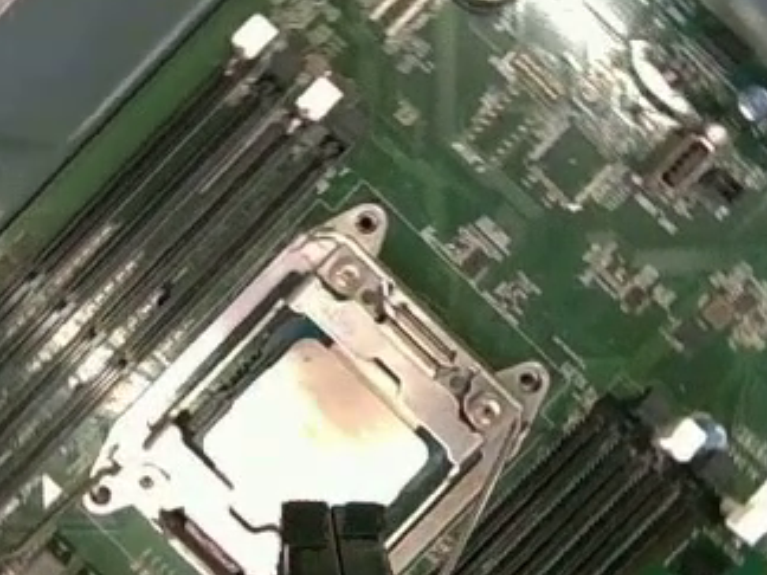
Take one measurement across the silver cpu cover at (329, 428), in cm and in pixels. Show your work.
Actual span: about 8.2 cm
Edge pixels: (197, 563), (436, 320)
Span in pixels = sqrt((436 - 197)^2 + (563 - 320)^2) = 341 px
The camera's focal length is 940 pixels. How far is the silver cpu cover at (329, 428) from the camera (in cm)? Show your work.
Depth = focal length * actual span / span in pixels = 940 * 8.2 / 341 = 22.6 cm
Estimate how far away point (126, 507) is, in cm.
23.1
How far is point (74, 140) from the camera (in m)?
0.22
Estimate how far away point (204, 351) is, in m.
0.23
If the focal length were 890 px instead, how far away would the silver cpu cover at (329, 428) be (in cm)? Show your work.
Depth = focal length * actual span / span in pixels = 890 * 8.2 / 341 = 21.4 cm
